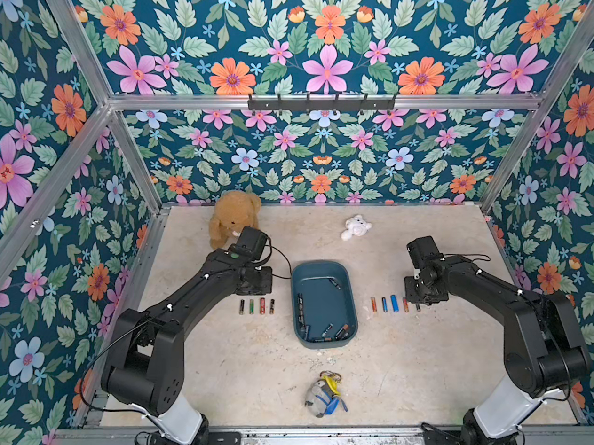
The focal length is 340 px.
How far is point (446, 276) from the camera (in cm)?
67.4
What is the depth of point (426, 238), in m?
0.79
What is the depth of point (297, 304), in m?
0.97
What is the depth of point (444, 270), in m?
0.68
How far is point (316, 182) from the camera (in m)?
1.20
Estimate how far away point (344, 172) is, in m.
1.16
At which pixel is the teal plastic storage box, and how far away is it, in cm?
(324, 305), 97.5 cm
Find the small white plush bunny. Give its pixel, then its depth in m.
(355, 225), 1.119 m
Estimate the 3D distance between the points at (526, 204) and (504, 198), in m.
0.12
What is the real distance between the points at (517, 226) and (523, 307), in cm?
71.7
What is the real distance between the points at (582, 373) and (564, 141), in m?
0.67
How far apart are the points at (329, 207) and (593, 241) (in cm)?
73.9
